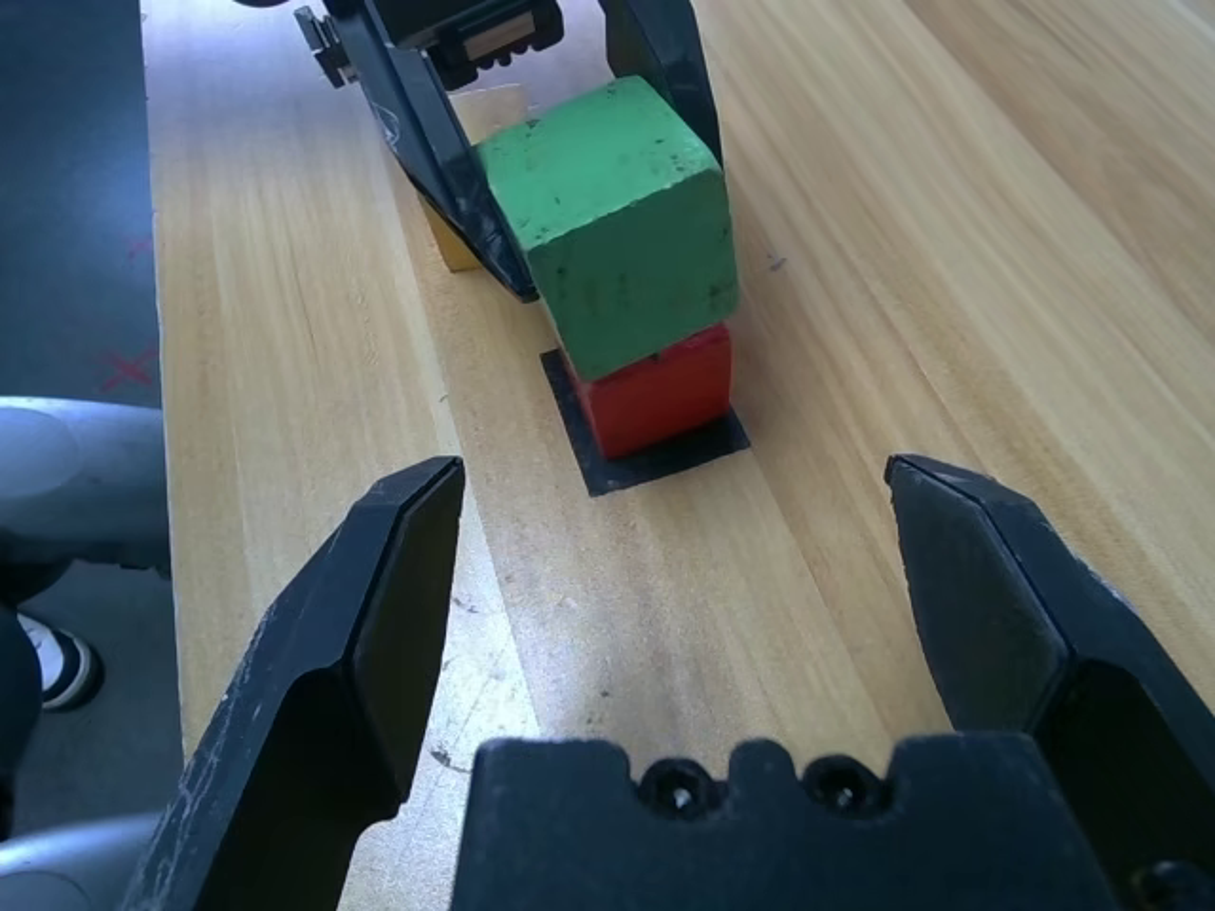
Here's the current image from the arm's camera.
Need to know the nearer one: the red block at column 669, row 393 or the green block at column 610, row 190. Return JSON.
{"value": "green block"}
